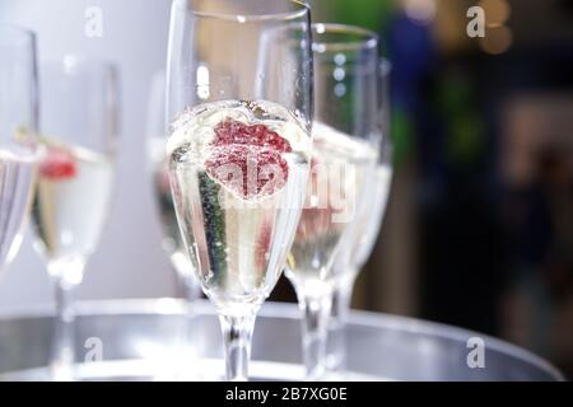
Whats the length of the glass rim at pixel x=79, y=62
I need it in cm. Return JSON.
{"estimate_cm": 4.0}
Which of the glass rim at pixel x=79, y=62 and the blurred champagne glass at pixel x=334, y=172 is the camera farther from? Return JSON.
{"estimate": "glass rim"}
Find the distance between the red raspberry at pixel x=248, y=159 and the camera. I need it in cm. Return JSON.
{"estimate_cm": 50.6}
